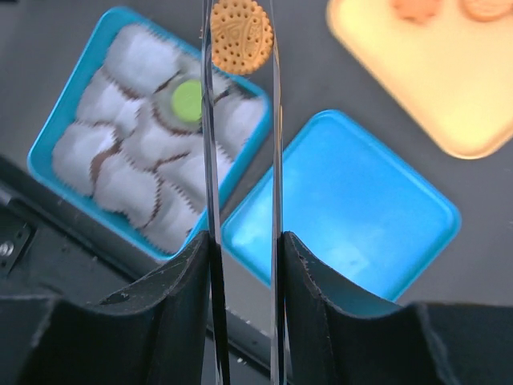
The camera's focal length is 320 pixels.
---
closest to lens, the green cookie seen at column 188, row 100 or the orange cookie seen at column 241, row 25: The orange cookie
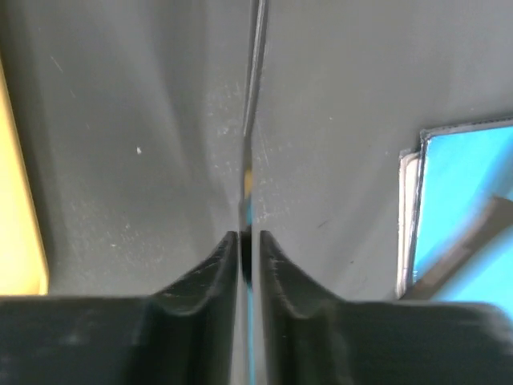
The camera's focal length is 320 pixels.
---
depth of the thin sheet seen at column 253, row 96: 16.3 cm
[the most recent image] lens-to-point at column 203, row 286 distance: 8.4 cm
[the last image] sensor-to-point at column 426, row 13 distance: 18.0 cm
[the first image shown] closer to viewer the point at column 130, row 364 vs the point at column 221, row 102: The point at column 130, row 364
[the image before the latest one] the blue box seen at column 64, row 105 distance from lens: 30.6 cm
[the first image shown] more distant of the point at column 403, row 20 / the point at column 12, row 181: The point at column 12, row 181
